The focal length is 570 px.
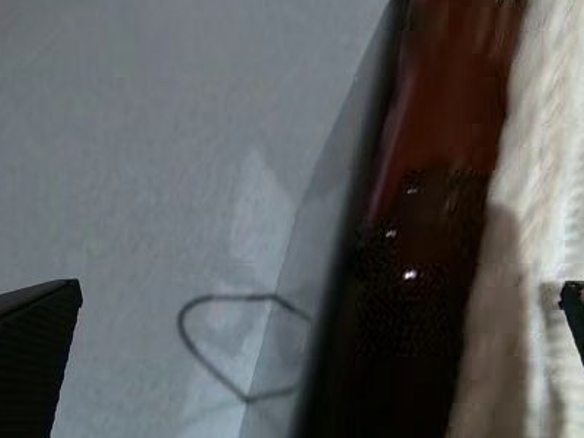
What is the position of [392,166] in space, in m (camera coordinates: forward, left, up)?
(0.171, -0.030, 0.015)

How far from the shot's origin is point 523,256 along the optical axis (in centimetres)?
11.7

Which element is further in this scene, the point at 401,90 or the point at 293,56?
the point at 293,56

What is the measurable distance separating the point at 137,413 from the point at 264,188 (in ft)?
0.796

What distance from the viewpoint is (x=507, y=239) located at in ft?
0.394

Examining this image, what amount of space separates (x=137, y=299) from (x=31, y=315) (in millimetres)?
460

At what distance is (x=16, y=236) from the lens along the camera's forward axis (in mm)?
554

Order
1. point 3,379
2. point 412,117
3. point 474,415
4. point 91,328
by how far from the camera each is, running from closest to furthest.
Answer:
1. point 3,379
2. point 474,415
3. point 412,117
4. point 91,328

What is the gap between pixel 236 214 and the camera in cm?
54.8

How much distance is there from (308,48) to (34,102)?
29.3 cm

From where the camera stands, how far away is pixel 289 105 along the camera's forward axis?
0.568 m

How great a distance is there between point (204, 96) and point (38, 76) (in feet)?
0.616

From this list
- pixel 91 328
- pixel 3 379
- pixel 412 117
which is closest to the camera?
pixel 3 379

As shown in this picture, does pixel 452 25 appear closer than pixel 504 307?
No

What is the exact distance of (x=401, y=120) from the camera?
17.7cm

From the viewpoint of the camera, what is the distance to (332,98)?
0.565m

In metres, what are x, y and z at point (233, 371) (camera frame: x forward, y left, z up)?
(0.514, 0.053, -0.140)

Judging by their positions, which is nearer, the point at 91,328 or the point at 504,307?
the point at 504,307

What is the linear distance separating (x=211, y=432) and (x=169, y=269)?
0.156 m

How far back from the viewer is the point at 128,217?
1.808ft

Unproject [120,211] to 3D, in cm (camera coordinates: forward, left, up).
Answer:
(55.3, 16.9, 0.7)

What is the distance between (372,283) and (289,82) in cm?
44.1

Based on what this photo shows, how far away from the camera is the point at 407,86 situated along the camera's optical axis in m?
0.182
